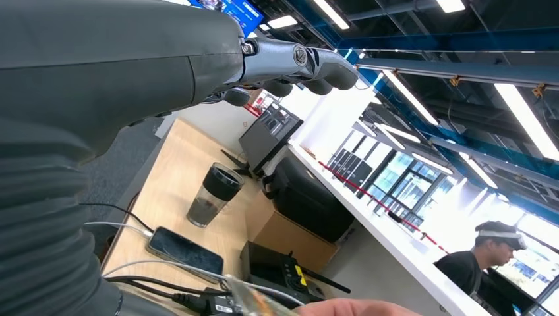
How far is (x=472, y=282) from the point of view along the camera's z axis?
4.757ft
